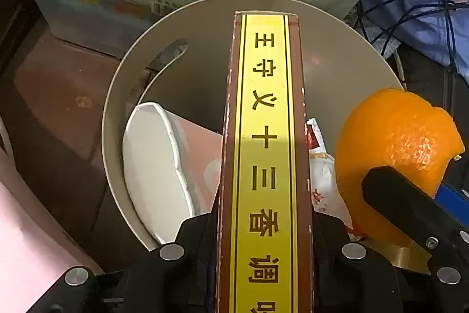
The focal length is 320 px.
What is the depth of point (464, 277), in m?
0.063
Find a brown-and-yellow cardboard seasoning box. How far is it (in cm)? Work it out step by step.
Pixel: (266, 209)
Endpoints: (219, 210), (311, 210)
Apparent size = 311 - 219 = 92 px
Actual size ~ 2.3 cm
Distance = focal length * actual size / apparent size = 320 * 2.3 / 92 = 8.0 cm
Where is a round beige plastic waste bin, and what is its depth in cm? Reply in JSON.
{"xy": [342, 68], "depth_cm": 25.8}
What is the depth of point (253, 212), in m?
0.074
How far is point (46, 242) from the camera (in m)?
0.121
